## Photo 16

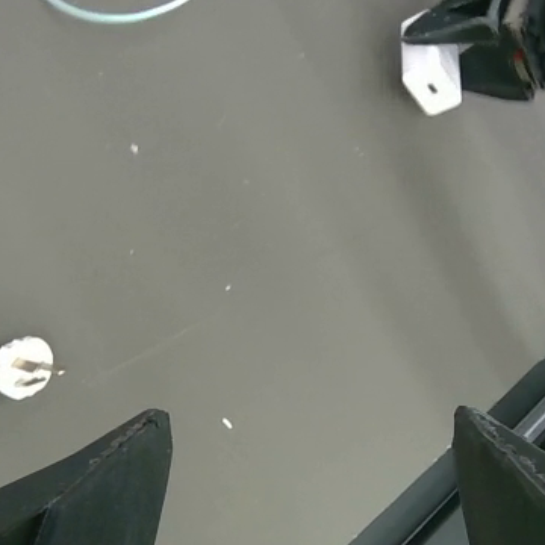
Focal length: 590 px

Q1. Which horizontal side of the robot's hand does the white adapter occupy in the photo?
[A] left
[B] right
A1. B

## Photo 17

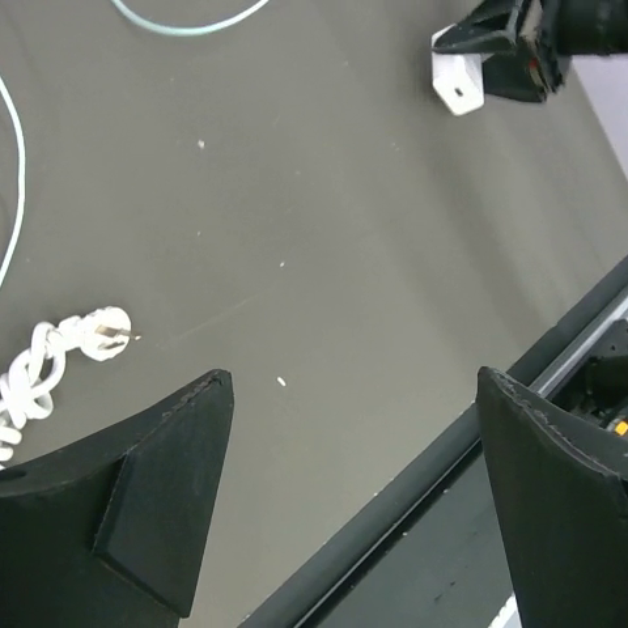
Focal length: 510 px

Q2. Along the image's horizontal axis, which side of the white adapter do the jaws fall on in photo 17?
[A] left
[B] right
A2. A

